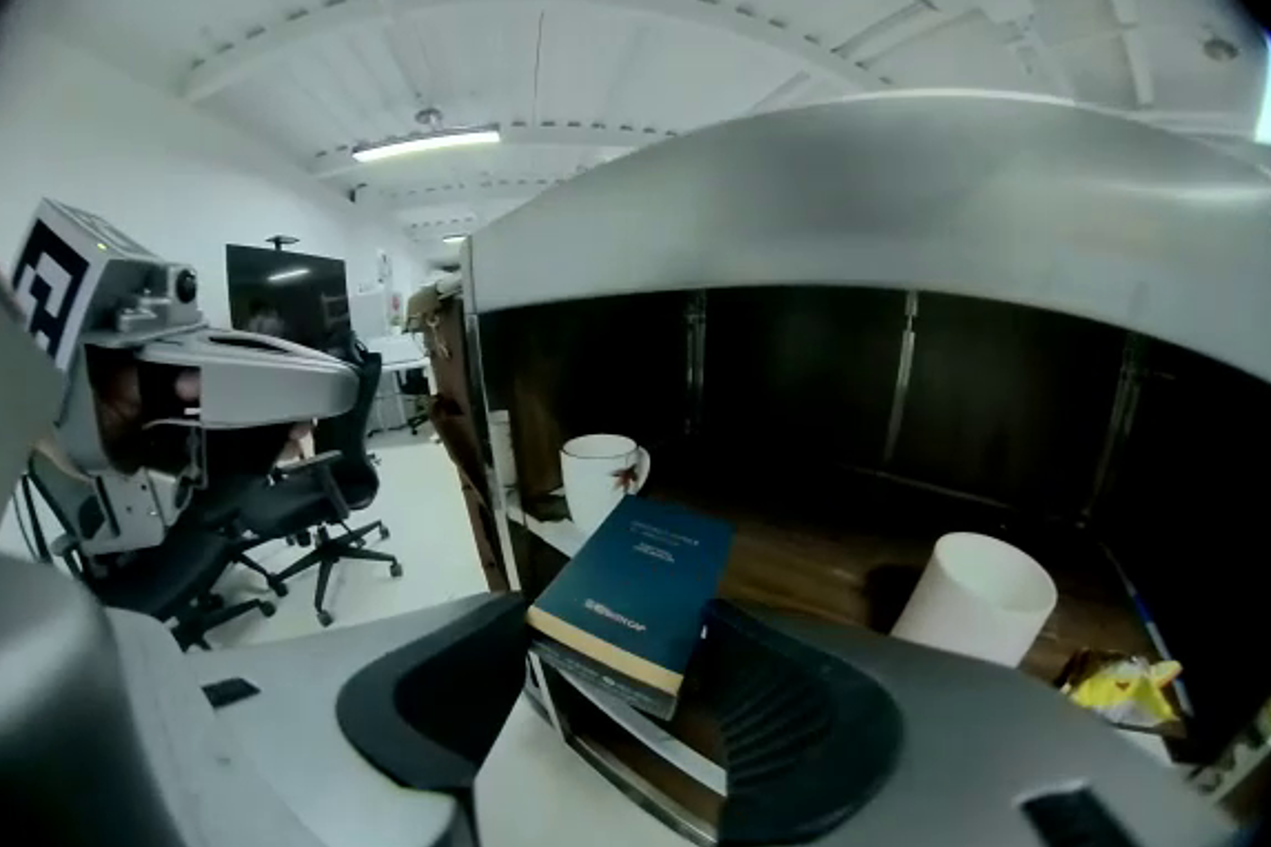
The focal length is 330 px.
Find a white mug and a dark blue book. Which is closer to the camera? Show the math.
White mug: at (604, 475), depth ≈ 30.1 cm
Dark blue book: at (642, 593), depth ≈ 9.8 cm
Depths: 9.8 < 30.1
Answer: dark blue book
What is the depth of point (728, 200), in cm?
12.4
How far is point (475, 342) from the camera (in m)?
0.311
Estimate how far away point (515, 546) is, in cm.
40.0
